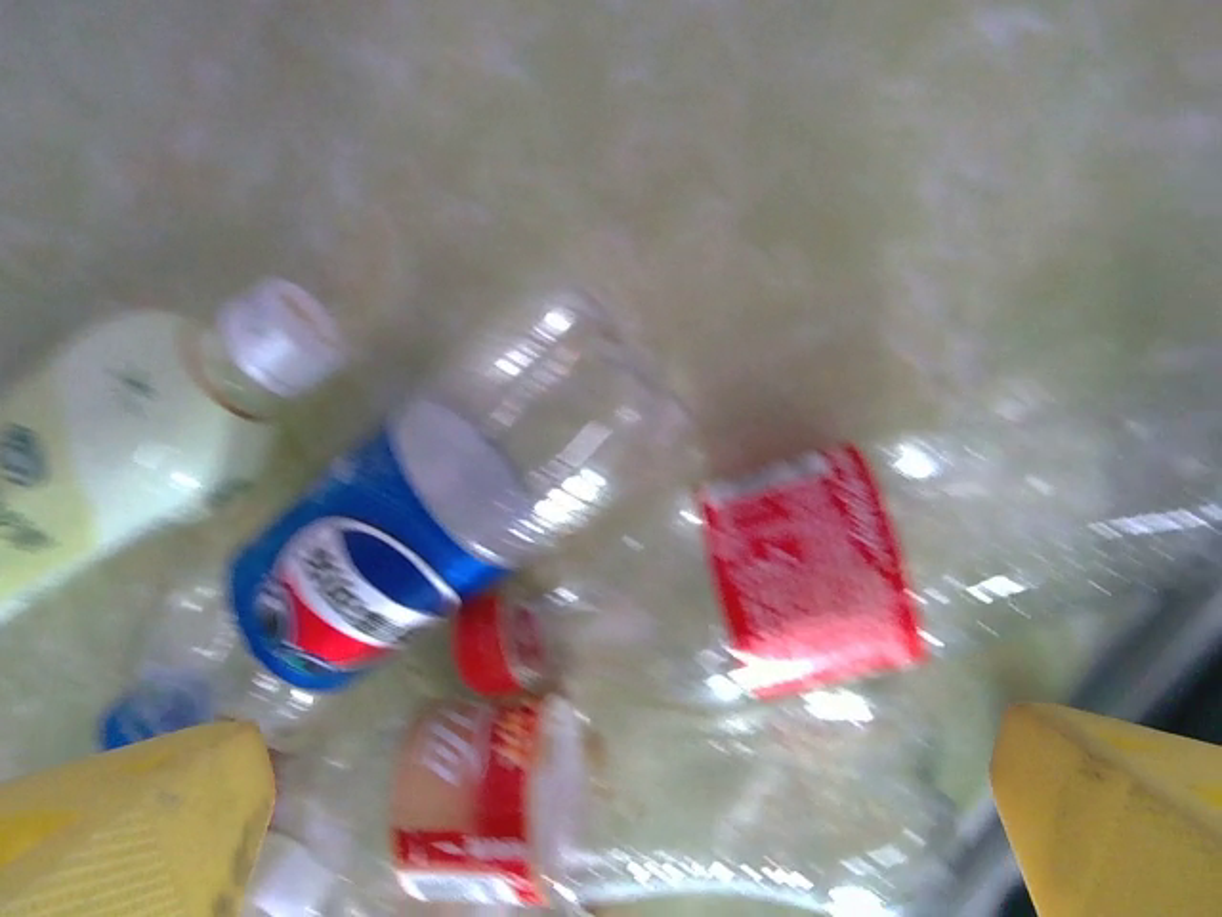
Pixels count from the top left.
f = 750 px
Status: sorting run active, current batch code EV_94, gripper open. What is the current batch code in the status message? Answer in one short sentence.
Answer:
The current batch code is EV_94.
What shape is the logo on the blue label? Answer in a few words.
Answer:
Round, like a circle
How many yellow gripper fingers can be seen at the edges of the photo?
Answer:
There are two yellow gripper fingers.
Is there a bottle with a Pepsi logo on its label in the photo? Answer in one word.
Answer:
Yes
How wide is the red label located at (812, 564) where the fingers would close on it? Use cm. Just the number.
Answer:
4.6
